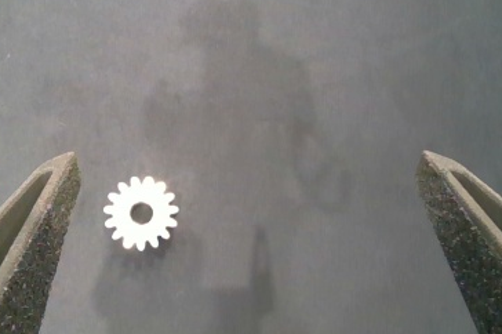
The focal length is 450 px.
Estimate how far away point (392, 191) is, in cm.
36.0
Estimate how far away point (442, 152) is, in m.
0.367
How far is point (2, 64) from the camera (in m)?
0.333
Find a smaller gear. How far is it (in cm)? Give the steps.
Pixel: (139, 209)
Endpoints: (112, 237), (166, 191)
Span in the image = sqrt((166 - 112)^2 + (237 - 191)^2) = 71 px
Physical span: about 4.8 cm
Depth = focal length * physical span / span in the image = 450 * 4.8 / 71 = 30.4 cm
